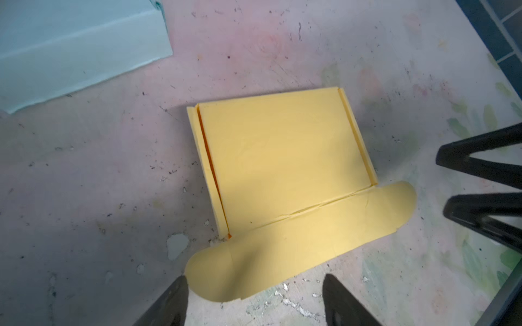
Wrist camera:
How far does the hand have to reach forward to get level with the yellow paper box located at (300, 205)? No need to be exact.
63 mm.
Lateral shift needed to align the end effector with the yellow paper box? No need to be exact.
39 mm to the right.
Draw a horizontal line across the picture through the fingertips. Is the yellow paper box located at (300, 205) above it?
Yes.
